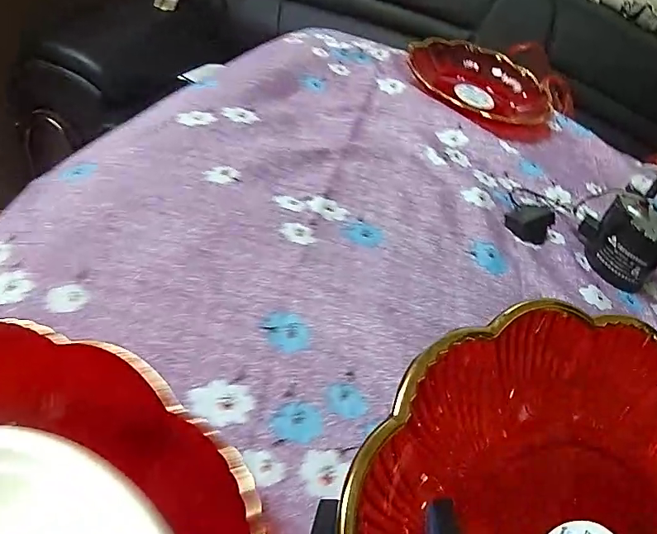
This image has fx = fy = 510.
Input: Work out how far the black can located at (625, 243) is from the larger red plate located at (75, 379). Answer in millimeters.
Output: 347 millimeters
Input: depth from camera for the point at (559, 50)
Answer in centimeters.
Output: 116.4 centimeters
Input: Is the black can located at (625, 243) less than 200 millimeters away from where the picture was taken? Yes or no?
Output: no
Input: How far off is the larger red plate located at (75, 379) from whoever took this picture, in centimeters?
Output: 16.2 centimeters
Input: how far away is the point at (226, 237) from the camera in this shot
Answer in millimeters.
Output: 280 millimeters
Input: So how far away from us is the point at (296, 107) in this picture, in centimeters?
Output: 41.1 centimeters
